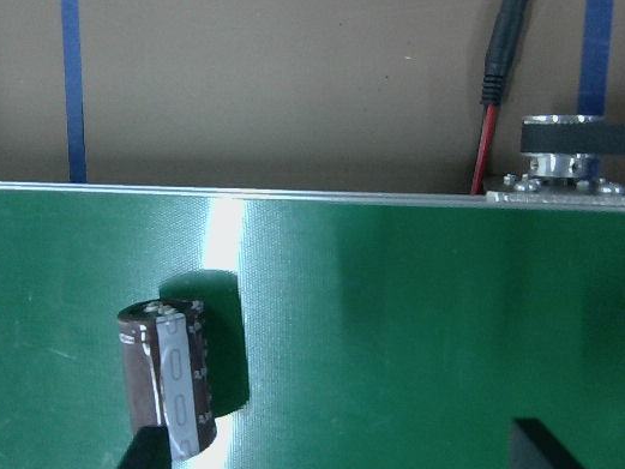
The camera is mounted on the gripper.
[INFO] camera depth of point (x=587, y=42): 22 centimeters
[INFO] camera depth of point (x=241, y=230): 20 centimeters
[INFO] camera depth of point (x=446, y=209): 18 centimeters
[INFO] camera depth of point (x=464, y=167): 24 centimeters
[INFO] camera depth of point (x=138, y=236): 21 centimeters
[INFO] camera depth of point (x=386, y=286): 19 centimeters
